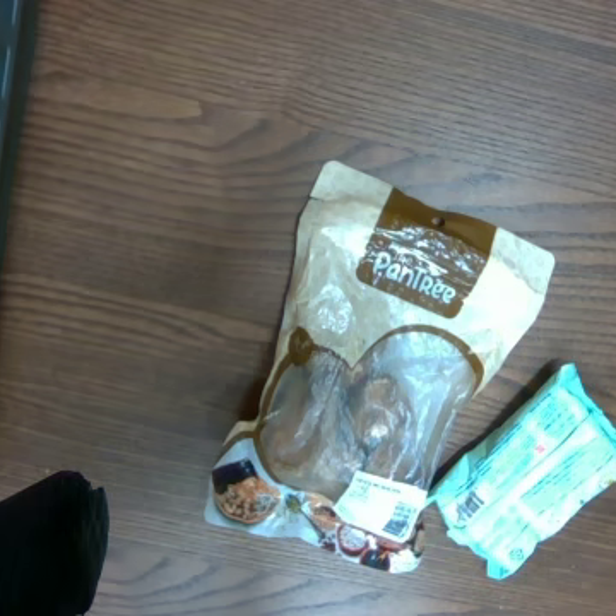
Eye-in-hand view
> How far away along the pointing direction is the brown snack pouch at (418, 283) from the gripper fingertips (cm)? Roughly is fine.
24 centimetres
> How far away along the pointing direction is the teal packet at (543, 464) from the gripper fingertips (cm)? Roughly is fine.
19 centimetres
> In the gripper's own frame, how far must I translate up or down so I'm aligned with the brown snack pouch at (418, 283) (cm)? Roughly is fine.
6 centimetres down
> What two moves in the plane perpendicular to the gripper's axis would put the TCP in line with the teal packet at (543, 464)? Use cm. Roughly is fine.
11 centimetres right and 16 centimetres down
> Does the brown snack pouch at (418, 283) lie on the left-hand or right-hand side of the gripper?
Right
